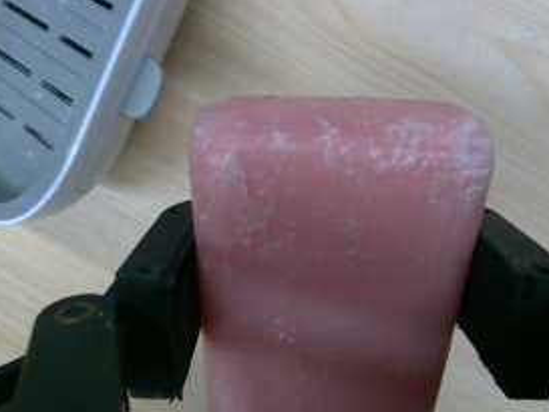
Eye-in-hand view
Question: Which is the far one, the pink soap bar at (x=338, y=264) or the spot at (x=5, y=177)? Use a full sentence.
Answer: From the camera's viewpoint, the farther of the pink soap bar at (x=338, y=264) and the spot at (x=5, y=177) is the spot at (x=5, y=177).

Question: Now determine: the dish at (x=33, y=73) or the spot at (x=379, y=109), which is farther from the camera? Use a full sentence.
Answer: Of the dish at (x=33, y=73) and the spot at (x=379, y=109), the more remote from the camera is the dish at (x=33, y=73).

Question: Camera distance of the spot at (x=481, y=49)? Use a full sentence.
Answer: The distance between the lens and the spot at (x=481, y=49) is 15.8 cm.

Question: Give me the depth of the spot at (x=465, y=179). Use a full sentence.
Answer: The estimated depth of the spot at (x=465, y=179) from the camera is 7.1 cm.

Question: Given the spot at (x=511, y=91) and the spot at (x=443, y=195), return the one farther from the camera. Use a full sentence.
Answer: Depth comparison of the spot at (x=511, y=91) and the spot at (x=443, y=195): the farther is the spot at (x=511, y=91).

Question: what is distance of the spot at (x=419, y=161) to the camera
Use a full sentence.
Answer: Looking through the camera, the spot at (x=419, y=161) is about 7.0 cm away.

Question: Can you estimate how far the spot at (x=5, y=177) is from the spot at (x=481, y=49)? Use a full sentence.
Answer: The actual distance between the spot at (x=481, y=49) and the spot at (x=5, y=177) is close to 17.8 cm.

